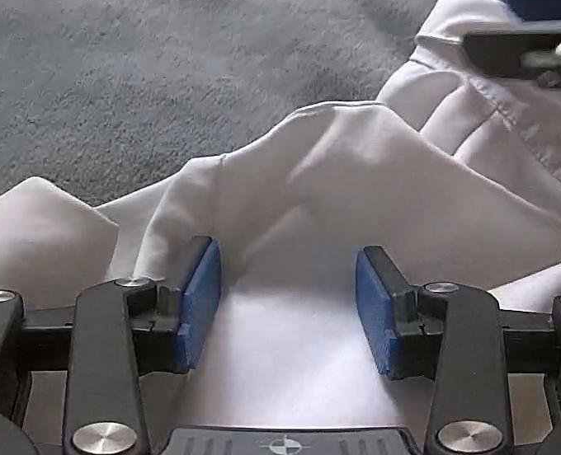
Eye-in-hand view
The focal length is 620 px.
camera-nearest of the point at [322, 333] and the point at [186, 90]:
point at [322, 333]
farther of the point at [475, 137] and the point at [3, 349]:
point at [475, 137]
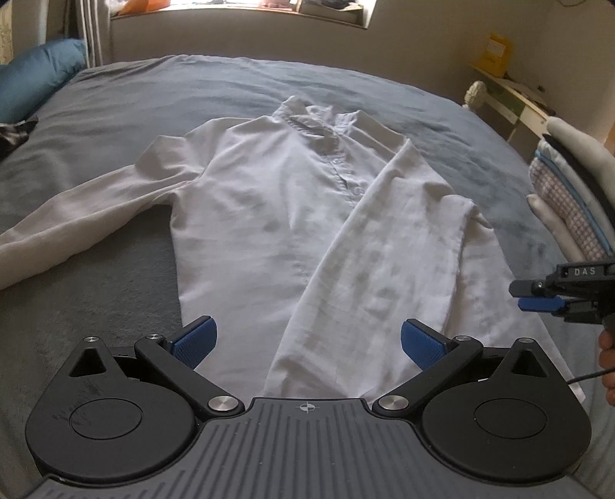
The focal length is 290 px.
camera-nearest of the point at [99, 213] and the point at [102, 350]:
point at [102, 350]
farther of the point at [118, 303] and the point at [459, 214]:
point at [459, 214]
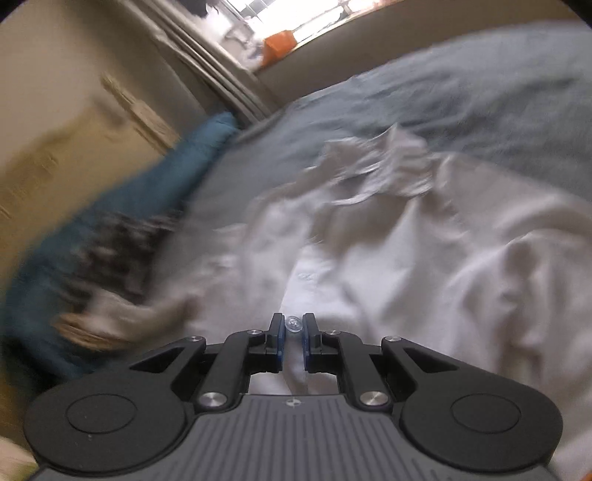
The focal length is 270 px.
camera-nearest of the point at [379, 45] and the point at [464, 313]:
point at [464, 313]
farther of the point at [347, 202] and the point at [226, 70]:
point at [226, 70]
